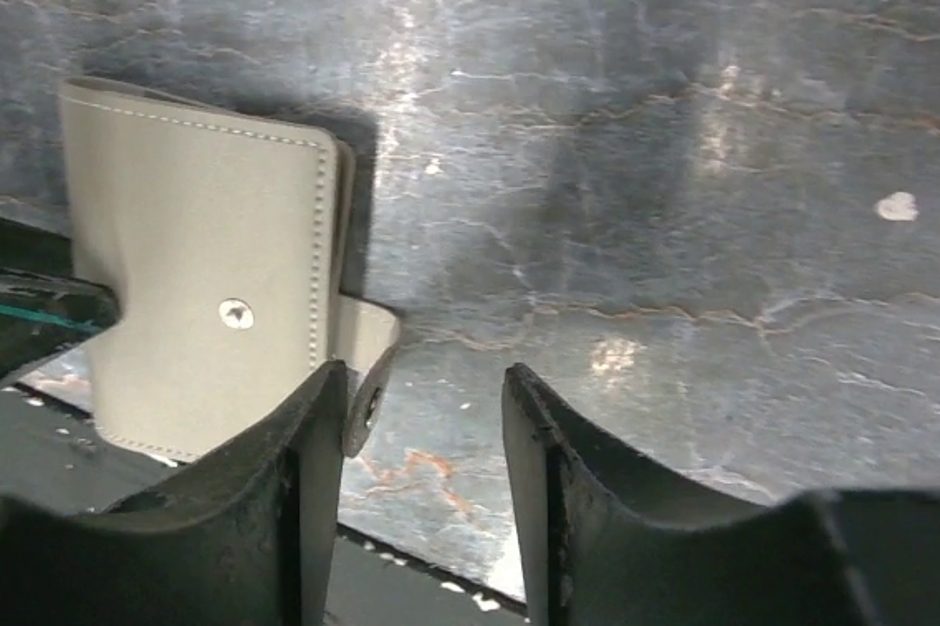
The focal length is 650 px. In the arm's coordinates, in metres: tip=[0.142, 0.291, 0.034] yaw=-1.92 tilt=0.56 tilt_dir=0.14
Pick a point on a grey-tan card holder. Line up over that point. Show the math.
Grey-tan card holder: pixel (209, 212)
Where the gripper would land: (450, 332)
Offset right in the picture ≈ -0.057 m
Offset up in the picture ≈ 0.034 m
Picture right, in the arm's axes = (cos(yaw), sin(yaw)) = (cos(-1.92), sin(-1.92)) = (-0.342, -0.940)
Picture up, in the arm's axes = (-sin(yaw), cos(yaw)) = (0.940, -0.342)
Move = offset right × picture right + offset up × picture up = -0.057 × (-0.342, -0.940) + 0.034 × (0.940, -0.342) = (0.051, 0.042) m
New position = tip + move = (0.142, 0.291) + (0.051, 0.042) = (0.193, 0.333) m
Distance to move = √(0.051² + 0.042²) = 0.066 m
Already lined up (within 0.02 m)? 0.066 ≥ 0.02, so no
